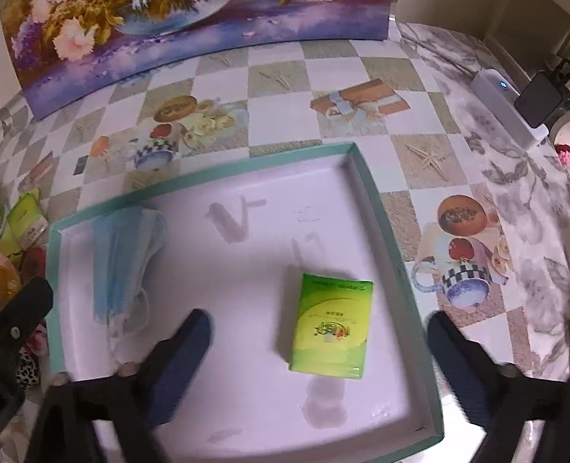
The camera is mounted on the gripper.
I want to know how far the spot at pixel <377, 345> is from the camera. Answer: roughly 17.6 cm
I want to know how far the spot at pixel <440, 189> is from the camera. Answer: roughly 21.7 cm
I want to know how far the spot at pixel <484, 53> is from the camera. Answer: roughly 29.8 cm
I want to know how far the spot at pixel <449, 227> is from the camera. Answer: roughly 20.4 cm
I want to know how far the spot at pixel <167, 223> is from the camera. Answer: roughly 21.8 cm
